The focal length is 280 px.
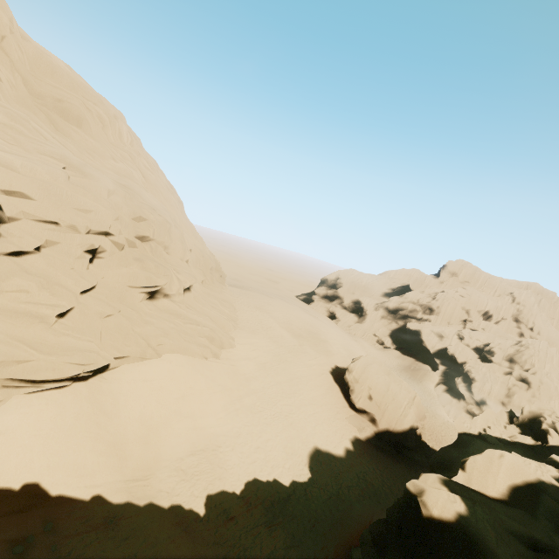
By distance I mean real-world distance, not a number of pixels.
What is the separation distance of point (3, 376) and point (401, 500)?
1526 cm

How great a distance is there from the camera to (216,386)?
2245 centimetres

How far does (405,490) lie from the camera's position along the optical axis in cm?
796

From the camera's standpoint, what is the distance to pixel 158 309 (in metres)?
21.7

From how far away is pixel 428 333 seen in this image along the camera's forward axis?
2277 inches

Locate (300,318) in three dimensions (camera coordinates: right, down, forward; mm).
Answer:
(3764, 6836, 49156)

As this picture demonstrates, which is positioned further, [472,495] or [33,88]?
[33,88]

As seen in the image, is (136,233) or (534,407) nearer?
(136,233)

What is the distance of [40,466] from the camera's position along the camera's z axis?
11.5m

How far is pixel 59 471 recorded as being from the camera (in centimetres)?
1198

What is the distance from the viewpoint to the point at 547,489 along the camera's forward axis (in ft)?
27.3

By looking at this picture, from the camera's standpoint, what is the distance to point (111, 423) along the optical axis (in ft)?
49.2

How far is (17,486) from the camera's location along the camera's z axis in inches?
422

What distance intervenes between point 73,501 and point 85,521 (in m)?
0.96

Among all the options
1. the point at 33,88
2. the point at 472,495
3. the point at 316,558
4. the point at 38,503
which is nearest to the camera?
the point at 472,495

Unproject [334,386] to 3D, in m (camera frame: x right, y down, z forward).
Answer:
(6.45, 12.44, 32.50)

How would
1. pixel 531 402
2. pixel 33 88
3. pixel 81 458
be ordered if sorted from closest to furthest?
1. pixel 81 458
2. pixel 33 88
3. pixel 531 402

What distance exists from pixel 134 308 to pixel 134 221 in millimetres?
6008

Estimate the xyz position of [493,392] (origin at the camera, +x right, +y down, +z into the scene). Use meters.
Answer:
(30.20, 16.00, 39.53)

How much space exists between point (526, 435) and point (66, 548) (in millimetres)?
26940

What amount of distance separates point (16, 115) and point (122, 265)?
31.3 feet

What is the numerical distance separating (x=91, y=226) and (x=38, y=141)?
5.48 meters

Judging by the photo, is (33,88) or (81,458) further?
(33,88)
